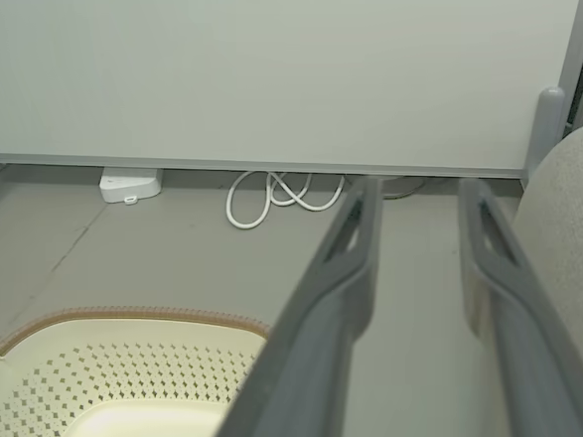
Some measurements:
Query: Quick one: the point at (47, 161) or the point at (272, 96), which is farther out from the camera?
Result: That would be the point at (47, 161).
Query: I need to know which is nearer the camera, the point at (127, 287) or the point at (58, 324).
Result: The point at (58, 324) is in front.
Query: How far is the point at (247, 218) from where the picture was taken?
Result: The point at (247, 218) sits about 87.6cm away.
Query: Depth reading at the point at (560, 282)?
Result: It's roughly 34.8cm from the lens.
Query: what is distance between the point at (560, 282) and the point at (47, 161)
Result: Just about 86.8cm.
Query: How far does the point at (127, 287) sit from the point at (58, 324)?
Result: 23.0cm
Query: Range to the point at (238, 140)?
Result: I'd estimate 83.2cm.
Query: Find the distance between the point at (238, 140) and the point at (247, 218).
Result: ~13.4cm
